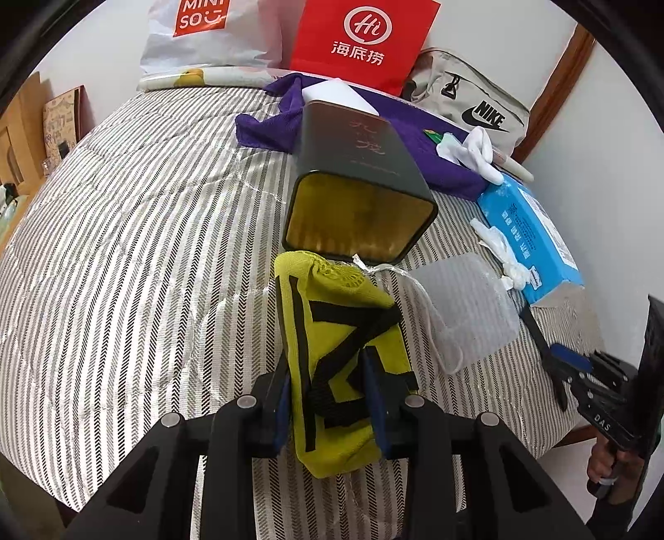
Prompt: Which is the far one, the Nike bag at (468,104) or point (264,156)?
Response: The Nike bag at (468,104)

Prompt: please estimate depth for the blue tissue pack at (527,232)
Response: About 20.3 cm

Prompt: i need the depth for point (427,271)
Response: About 18.5 cm

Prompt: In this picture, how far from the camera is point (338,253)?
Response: About 16.0 cm

